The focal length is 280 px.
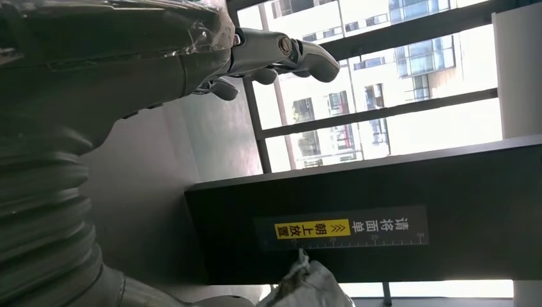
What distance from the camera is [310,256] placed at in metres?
0.313

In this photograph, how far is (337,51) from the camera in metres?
1.621
